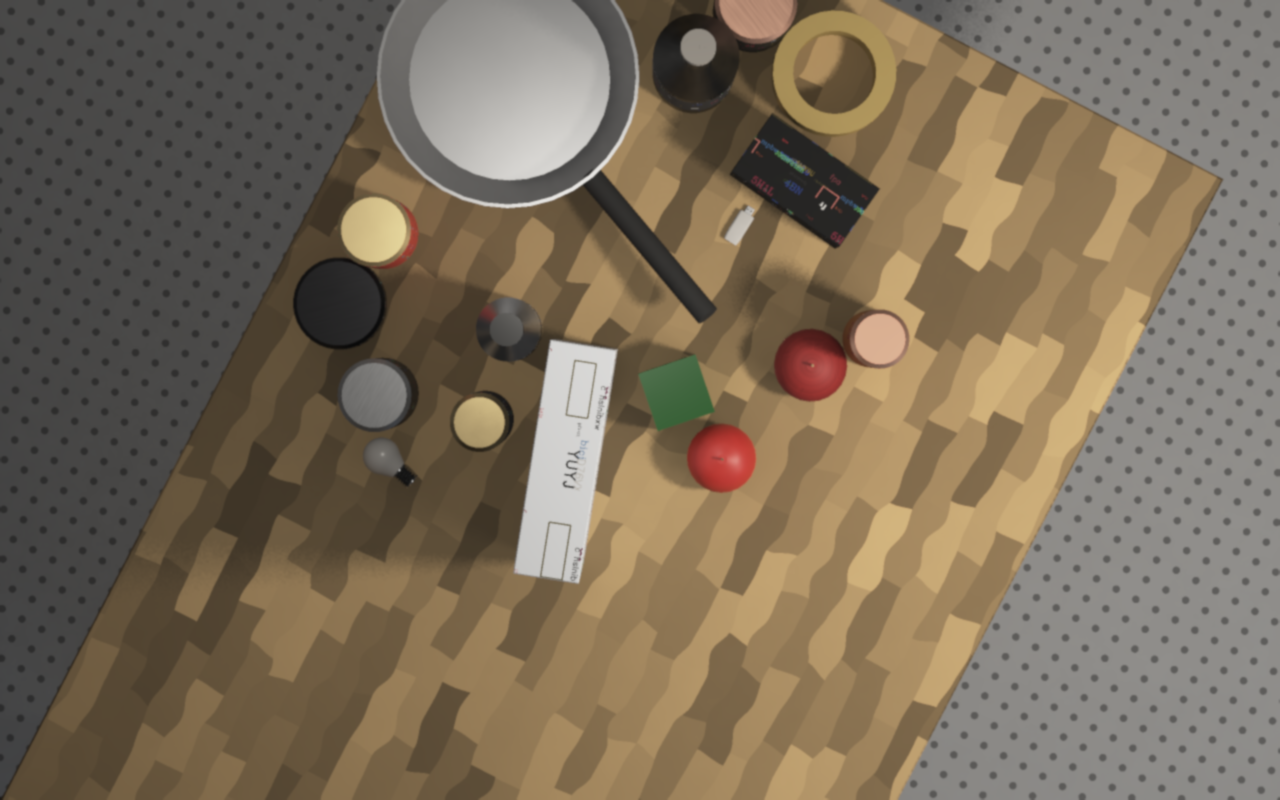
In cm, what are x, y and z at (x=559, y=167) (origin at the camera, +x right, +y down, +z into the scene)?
(-7.5, -21.5, 338.0)

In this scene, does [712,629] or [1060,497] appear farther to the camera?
[1060,497]

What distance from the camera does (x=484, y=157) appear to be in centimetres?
338.1

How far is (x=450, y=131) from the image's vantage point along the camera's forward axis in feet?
11.090

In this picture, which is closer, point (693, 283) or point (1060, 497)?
point (693, 283)

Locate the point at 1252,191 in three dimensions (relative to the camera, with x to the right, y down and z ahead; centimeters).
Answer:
(69.7, -23.7, 415.1)

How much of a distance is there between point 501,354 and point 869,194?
1.192 feet

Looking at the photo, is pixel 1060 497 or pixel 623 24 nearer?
pixel 623 24

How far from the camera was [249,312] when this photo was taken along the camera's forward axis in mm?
4153

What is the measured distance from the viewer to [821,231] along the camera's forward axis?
330.9 centimetres

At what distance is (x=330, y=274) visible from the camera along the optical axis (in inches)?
131.95

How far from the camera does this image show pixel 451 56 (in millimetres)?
3379

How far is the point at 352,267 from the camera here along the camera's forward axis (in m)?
3.352

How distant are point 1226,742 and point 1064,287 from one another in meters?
0.960

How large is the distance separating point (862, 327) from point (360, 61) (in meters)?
1.081

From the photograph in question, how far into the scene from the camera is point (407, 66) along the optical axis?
11.074 ft

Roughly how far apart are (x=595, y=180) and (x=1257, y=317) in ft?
3.634
